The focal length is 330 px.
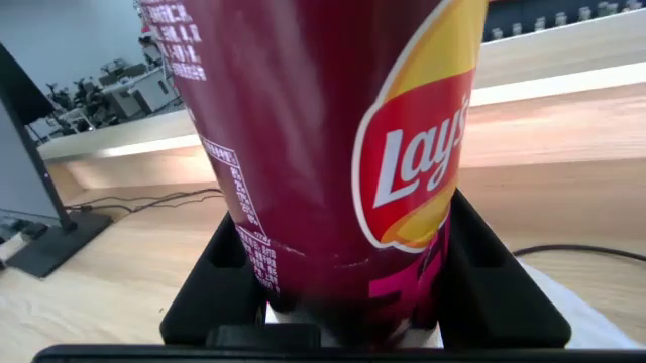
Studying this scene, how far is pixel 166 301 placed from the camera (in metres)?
0.479

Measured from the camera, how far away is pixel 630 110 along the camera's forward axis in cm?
38.3

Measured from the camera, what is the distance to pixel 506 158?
0.473 m

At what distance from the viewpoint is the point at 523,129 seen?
1.442ft

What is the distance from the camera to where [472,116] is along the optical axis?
0.456 metres

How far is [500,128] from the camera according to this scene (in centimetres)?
45.1

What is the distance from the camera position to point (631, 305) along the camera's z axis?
11.49 inches

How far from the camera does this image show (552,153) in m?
0.444

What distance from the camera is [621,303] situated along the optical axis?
0.296 metres
